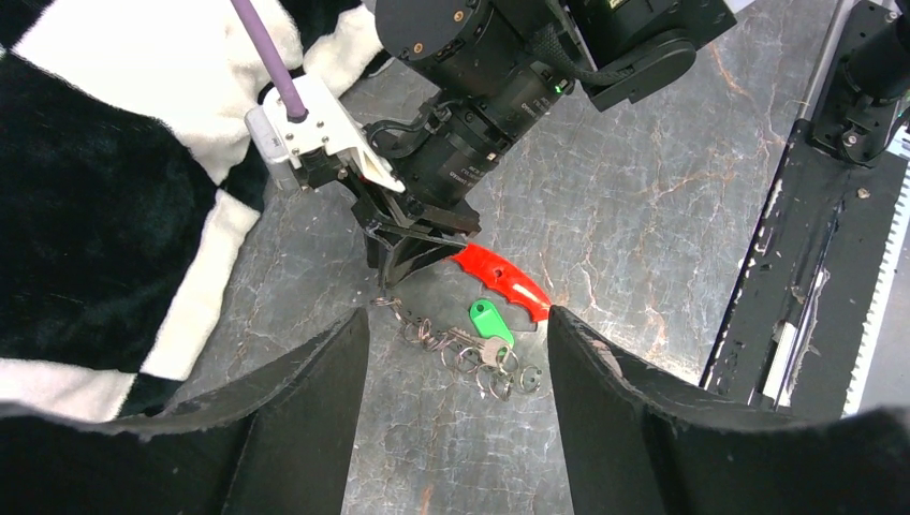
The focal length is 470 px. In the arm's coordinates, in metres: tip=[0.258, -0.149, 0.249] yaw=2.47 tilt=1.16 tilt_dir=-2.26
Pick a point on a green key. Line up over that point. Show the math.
Green key: at (484, 315)
Spot straight below the gripper: (451, 363)
Offset right in the picture ≈ 0.027 m
Offset up in the picture ≈ 0.038 m
Picture right, in the arm's axes = (cos(yaw), sin(yaw)) = (cos(2.47), sin(2.47)) = (-0.783, 0.622)
Picture up, in the arm's axes = (-sin(yaw), cos(yaw)) = (-0.622, -0.783)
Move = offset right · picture right + offset up · picture up = 0.027 · (-0.783, 0.622) + 0.038 · (-0.622, -0.783) = (-0.045, -0.013) m
Goal = tip + move = (0.258, -0.149) + (-0.045, -0.013) = (0.213, -0.162) m
Length of the move = √((-0.045)² + (-0.013)²) = 0.047 m
Lined up before the move (within 0.02 m)? 0.047 ≥ 0.02, so no
